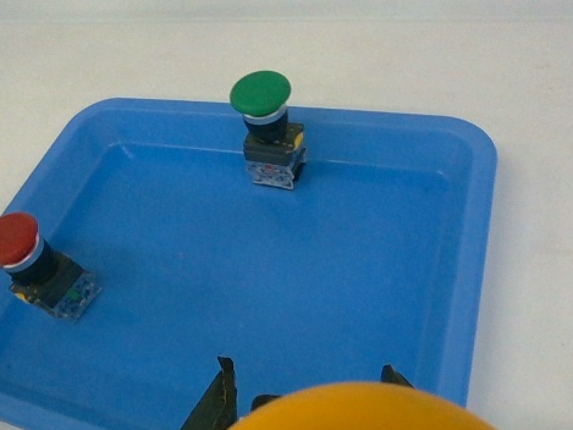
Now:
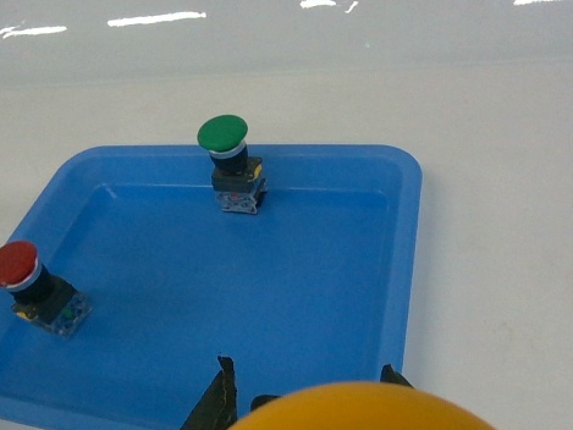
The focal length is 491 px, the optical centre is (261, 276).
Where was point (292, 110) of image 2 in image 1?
[338, 65]
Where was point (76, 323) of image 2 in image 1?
[83, 305]
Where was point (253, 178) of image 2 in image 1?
[293, 149]
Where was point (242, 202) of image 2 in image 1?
[277, 175]
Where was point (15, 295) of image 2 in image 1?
[12, 275]
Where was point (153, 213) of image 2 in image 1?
[174, 180]
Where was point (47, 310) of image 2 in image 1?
[49, 293]
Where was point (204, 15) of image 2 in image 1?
out of view
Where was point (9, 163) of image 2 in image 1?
[15, 110]
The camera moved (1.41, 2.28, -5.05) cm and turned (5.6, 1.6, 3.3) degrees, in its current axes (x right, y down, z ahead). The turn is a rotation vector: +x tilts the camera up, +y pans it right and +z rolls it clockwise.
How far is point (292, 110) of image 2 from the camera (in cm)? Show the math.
Same point in image 1: (338, 65)
Lens distortion: small
Without the rotation = (338, 65) rotated by (-5.6, -1.6, -3.3) degrees = (311, 117)
Shift in x = 311 − 292 = 19 px
Pixels from centre = 311 − 261 = 50 px
Depth = (focal length × move right − pixels from centre × move ahead) / shift = (491 × 1.41 − 50 × (-5.05)) / 19 = (692.31 − (-252.5)) / 19 = 944.81 / 19 = 49.7 cm
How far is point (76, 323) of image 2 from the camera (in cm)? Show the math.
Same point in image 1: (83, 305)
Lens distortion: small
Without the rotation = (83, 305) rotated by (-5.6, -1.6, -3.3) degrees = (69, 365)
Shift in y = 365 − 323 = 42 px
Pixels from centre = 365 − 276 = 89 px
Depth = (focal length × move down − pixels from centre × move ahead) / shift = (491 × 2.28 − 89 × (-5.05)) / 42 = (1119.48 − (-449.45)) / 42 = 1568.93 / 42 = 37.4 cm
